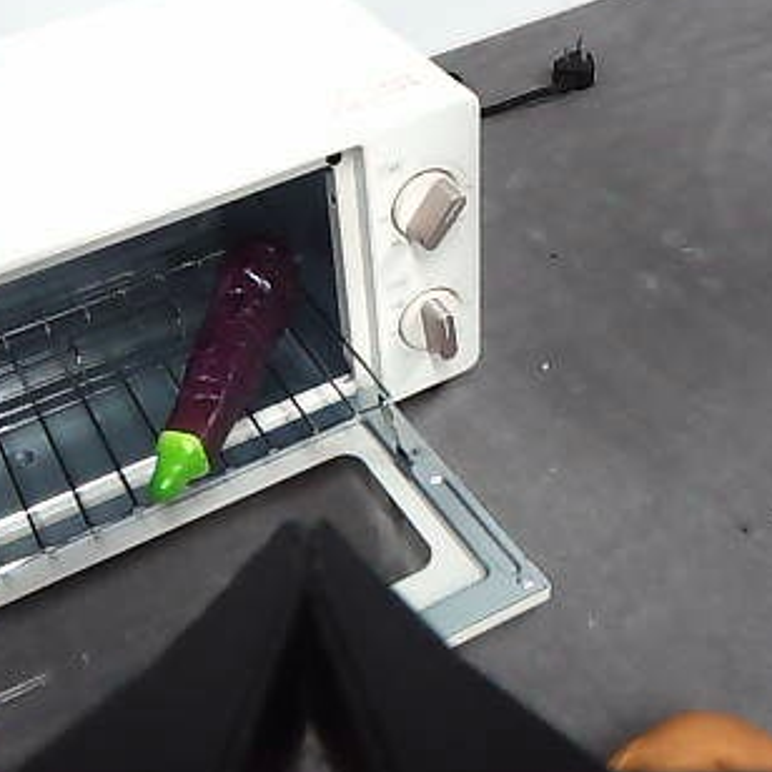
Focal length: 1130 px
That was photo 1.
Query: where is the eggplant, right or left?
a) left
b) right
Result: a
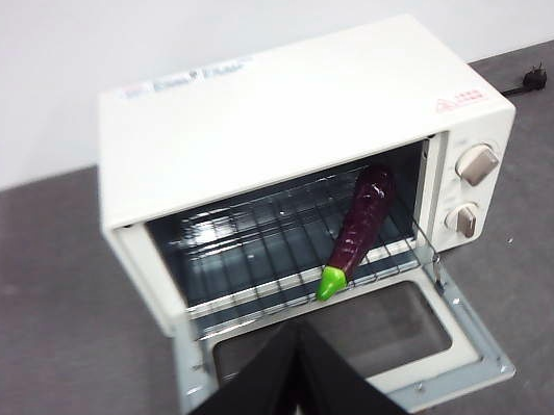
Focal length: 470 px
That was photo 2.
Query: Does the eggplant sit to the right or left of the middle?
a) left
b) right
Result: b
